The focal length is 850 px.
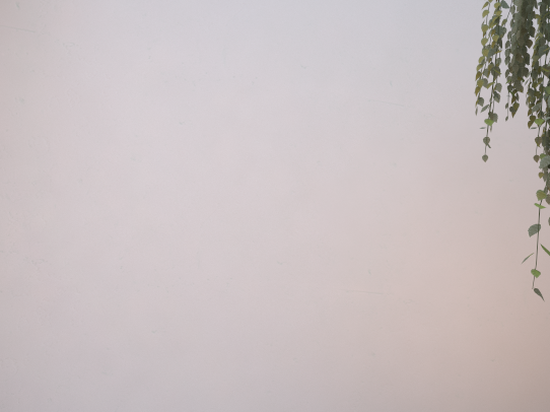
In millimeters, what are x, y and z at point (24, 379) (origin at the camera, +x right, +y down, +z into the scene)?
(-943, 684, 3552)

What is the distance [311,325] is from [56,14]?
1.63 metres

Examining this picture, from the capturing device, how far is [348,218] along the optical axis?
3874 mm

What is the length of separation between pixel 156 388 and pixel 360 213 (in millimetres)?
1144

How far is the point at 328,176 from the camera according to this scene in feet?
12.7

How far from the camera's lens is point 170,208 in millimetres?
3739

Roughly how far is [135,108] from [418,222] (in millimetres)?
1318

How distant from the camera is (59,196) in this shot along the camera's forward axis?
3.67m

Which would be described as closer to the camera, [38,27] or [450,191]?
[38,27]

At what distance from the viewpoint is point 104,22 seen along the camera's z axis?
3786 millimetres

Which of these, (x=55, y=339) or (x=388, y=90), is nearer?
(x=55, y=339)

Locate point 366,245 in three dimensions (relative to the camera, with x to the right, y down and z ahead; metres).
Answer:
(0.42, 0.18, 3.87)

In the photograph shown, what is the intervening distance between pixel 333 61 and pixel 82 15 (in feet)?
3.41

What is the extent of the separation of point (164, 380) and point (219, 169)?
2.98ft

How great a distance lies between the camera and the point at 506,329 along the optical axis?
3950 mm

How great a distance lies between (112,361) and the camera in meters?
3.62

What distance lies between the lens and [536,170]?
4080 millimetres

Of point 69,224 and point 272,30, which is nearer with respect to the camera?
point 69,224

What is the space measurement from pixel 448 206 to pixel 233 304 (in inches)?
42.7

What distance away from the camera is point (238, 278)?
3.75 meters

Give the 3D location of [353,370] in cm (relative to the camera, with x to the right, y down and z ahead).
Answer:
(36, 74, 379)
